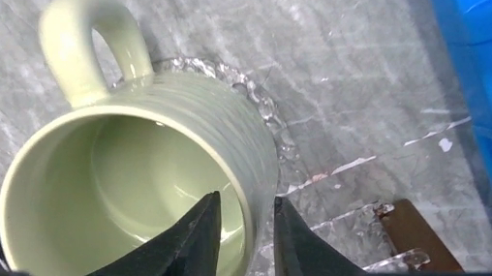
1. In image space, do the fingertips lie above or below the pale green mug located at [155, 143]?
Below.
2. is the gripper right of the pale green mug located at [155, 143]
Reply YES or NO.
YES.
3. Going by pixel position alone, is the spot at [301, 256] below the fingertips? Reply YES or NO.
YES.
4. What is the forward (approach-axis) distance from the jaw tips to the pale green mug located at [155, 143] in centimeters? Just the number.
6.2
